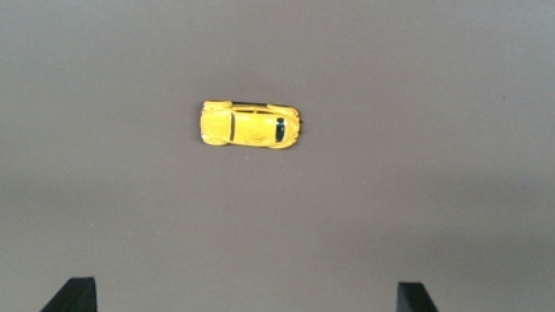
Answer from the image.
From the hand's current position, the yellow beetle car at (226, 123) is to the left.
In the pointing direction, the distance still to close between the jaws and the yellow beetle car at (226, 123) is 0.375 metres.
